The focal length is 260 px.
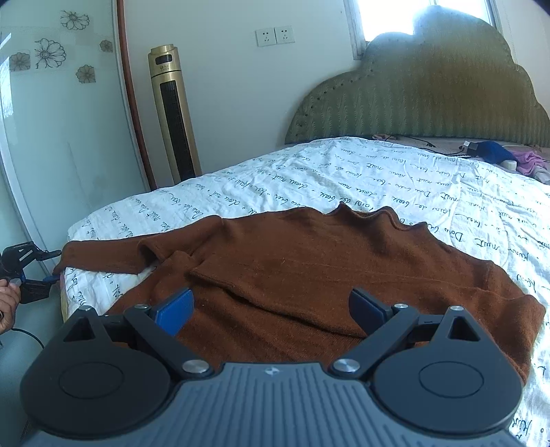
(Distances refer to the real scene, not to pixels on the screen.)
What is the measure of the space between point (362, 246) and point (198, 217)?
0.296m

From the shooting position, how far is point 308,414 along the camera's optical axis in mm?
42

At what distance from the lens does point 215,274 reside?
29.3 centimetres

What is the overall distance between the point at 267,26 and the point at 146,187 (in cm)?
101.7

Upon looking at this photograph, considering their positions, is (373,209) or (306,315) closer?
(306,315)

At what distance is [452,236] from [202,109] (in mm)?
1154

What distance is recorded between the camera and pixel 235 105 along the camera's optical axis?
1.104 metres

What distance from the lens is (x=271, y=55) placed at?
98.5 cm

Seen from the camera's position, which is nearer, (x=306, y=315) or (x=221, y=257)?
(x=306, y=315)

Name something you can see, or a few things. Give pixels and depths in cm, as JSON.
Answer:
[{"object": "bed", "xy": [395, 178], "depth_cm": 52.5}]

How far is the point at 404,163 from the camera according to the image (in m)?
0.573

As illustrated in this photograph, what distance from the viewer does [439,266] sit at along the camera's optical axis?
0.871 feet

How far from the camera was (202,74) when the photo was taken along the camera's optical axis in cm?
102.4

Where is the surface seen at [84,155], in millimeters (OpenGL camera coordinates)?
(-715, 285, -762)

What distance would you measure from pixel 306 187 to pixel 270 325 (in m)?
0.341

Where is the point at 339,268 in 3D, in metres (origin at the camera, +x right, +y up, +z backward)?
(0.078, -0.044, -0.291)

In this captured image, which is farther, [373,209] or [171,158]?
[171,158]

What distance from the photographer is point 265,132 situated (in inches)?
46.05
